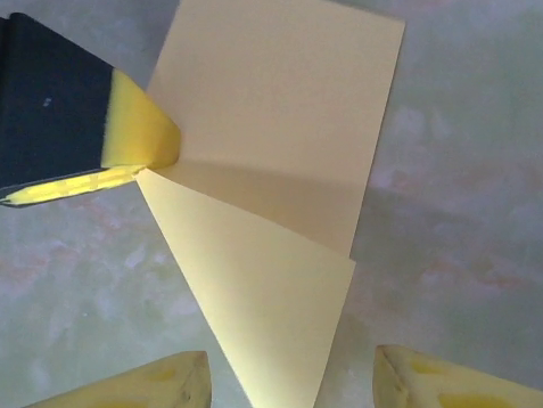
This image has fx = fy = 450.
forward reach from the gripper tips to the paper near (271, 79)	0.147 m
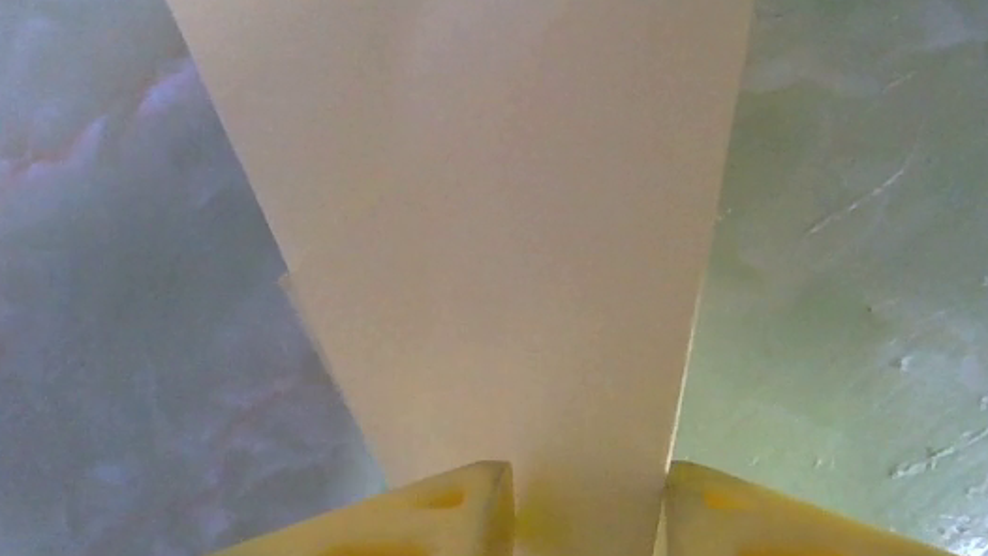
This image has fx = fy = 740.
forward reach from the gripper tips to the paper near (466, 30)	0.053 m
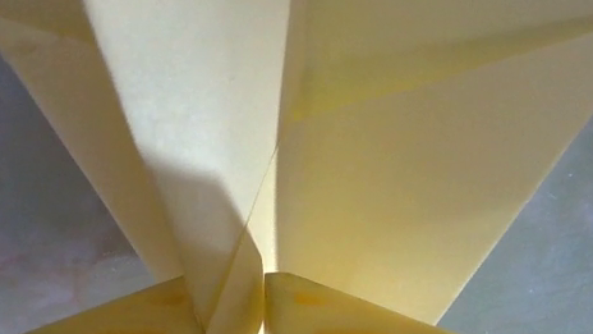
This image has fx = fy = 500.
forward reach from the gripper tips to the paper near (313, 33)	0.019 m
